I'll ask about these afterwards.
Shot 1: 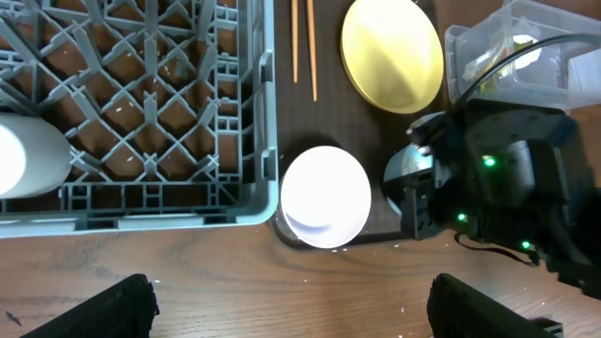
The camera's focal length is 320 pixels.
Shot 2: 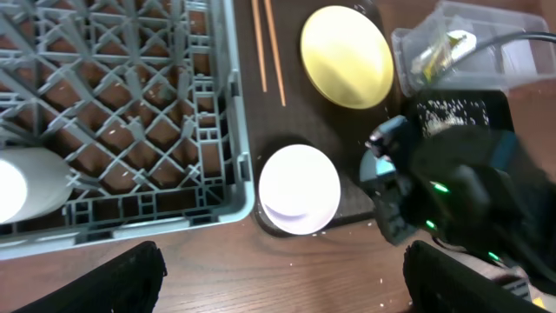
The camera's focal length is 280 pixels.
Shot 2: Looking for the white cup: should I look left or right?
left

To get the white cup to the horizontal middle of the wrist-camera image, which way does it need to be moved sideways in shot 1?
right

